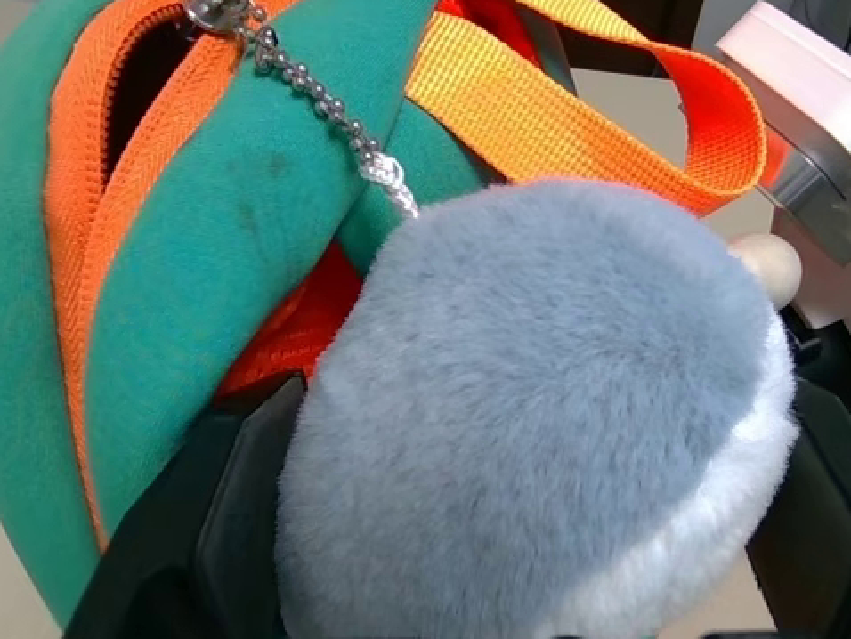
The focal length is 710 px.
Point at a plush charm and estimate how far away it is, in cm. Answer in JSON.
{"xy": [545, 438], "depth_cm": 8.3}
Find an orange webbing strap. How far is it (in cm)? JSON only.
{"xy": [529, 127], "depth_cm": 11.7}
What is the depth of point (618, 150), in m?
0.117
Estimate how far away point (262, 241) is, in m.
0.094
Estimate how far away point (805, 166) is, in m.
0.128
